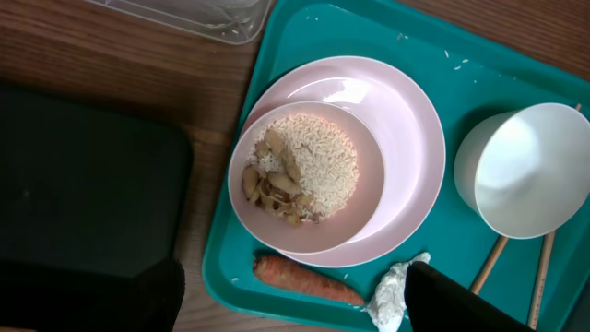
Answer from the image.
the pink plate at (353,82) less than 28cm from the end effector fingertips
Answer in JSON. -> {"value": true}
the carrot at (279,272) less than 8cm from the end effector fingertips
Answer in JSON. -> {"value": false}
